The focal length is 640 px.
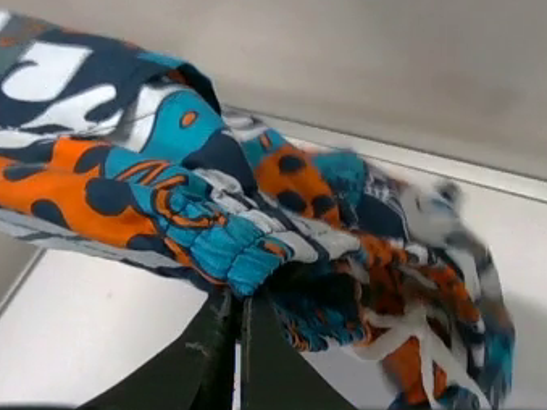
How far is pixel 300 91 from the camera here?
0.73 m

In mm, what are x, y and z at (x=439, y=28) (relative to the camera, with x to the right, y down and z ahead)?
(133, -141, 509)

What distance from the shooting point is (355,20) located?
0.56 m

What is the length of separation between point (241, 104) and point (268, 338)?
772 millimetres

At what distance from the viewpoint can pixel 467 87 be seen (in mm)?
559

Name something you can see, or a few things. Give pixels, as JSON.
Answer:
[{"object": "shorts", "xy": [44, 155]}]

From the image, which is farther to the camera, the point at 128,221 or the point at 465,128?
the point at 465,128

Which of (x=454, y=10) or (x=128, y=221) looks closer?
(x=128, y=221)

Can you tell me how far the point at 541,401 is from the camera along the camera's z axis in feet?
1.72

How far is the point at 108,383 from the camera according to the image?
0.72 meters

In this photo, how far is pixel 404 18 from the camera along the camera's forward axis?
0.52 meters

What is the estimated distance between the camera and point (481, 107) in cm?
57.4

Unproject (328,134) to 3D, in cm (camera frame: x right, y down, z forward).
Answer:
(6.6, -8.4, 76.7)

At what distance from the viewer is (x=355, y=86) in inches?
25.89

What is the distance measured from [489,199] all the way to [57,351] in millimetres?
541

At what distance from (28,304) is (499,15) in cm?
68.5

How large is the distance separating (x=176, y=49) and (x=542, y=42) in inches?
18.98

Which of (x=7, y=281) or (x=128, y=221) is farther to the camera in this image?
(x=7, y=281)
